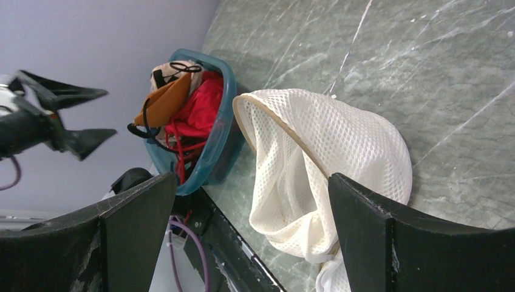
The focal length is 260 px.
For the fingertips to be even with the laundry bag at <315, 138>, the arm must advance 3 in.
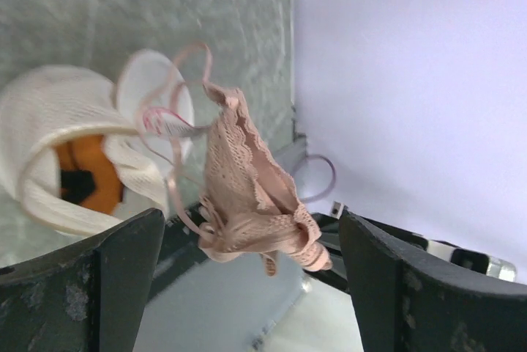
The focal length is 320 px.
For the fingertips to be even with the tag at <163, 122>, the arm must advance 10 in.
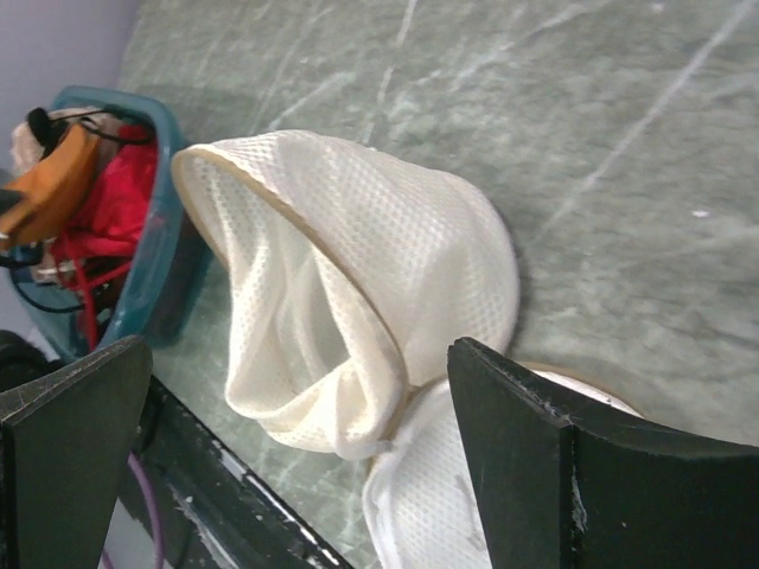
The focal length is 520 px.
For the fingertips to be even with the laundry bag at <356, 237>, the arm must advance 4 in.
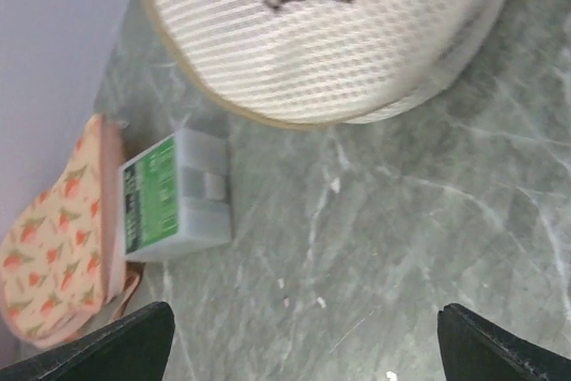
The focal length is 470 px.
For the fingertips to be even with the laundry bag at <306, 63>, the arm must advance 4 in.
